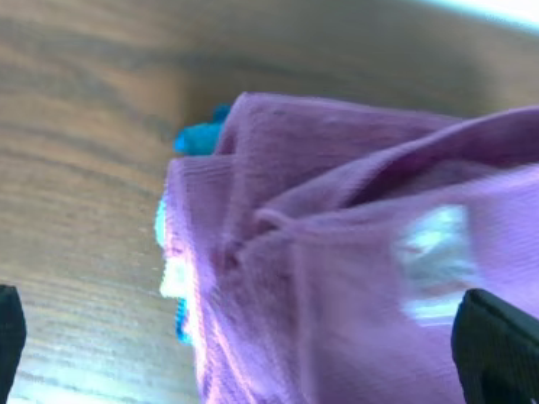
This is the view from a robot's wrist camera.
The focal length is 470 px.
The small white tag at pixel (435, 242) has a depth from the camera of 5.6 inches.
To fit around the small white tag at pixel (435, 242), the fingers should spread 0.9 inches.
